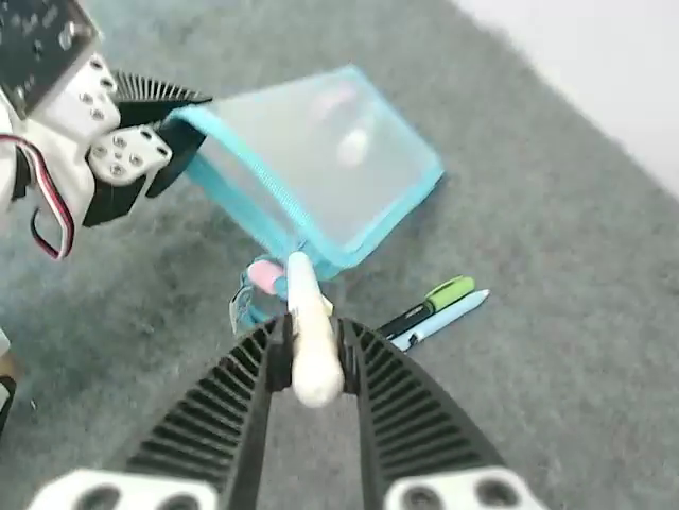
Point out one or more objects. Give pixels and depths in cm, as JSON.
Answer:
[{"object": "light blue pen", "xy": [452, 315], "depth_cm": 35.7}, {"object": "green cap", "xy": [433, 299], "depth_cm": 35.8}]

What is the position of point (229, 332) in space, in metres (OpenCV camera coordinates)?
(-0.081, 0.052, 0.323)

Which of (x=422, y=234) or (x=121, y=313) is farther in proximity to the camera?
(x=422, y=234)

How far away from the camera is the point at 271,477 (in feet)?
0.964

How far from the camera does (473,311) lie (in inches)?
14.51

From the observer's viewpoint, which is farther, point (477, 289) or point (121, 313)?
point (477, 289)

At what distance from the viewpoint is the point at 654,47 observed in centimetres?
47.3

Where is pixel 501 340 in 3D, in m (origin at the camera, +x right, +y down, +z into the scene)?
(0.115, 0.065, 0.364)

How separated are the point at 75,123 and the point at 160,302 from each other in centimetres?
16.1

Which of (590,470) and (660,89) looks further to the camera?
(660,89)

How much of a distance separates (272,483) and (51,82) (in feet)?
0.807

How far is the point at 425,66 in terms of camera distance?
0.462 metres

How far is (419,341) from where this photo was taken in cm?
34.5

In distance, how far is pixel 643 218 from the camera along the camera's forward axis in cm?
45.2

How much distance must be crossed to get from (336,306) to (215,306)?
0.084 metres

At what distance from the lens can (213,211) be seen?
35.3 cm

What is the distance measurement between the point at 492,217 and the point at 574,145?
13.7cm

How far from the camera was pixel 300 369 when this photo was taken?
0.394ft
